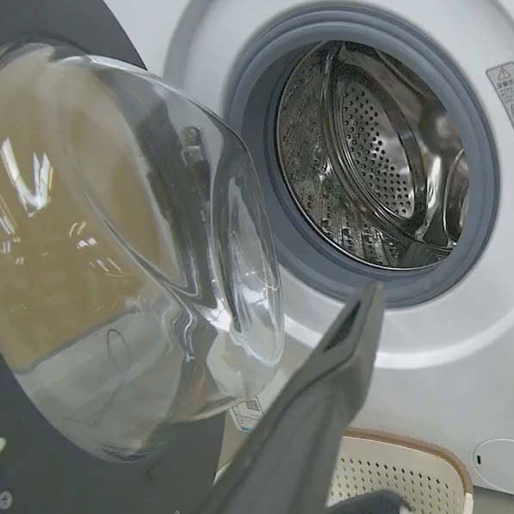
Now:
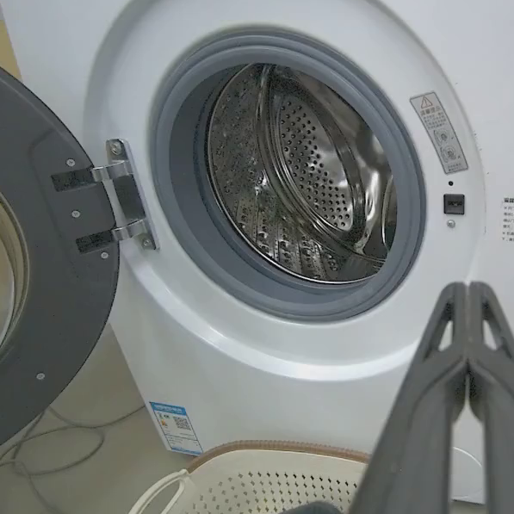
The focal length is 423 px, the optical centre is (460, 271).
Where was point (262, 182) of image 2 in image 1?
[326, 169]
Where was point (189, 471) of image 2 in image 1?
hidden
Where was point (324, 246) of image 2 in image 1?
[385, 234]
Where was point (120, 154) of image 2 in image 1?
[196, 140]
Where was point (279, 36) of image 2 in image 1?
[351, 11]
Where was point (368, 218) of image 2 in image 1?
[430, 205]
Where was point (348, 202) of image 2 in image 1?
[409, 189]
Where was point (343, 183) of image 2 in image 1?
[404, 170]
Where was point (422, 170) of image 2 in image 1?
[497, 148]
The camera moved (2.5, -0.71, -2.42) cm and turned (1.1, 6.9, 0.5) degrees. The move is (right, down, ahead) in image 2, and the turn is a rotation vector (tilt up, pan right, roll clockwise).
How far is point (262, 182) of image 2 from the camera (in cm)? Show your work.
Match in image 1: (326, 169)
Lens distortion: small
Without the rotation = (326, 169) rotated by (-1.1, -6.9, -0.5) degrees = (267, 174)
Shift in y = 174 − 182 = -8 px, too small to triangulate
Depth by eye ≈ 82.0 cm
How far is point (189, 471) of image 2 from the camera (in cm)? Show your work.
Match in image 1: hidden, so can't triangulate
Depth by eye ≈ 52.7 cm
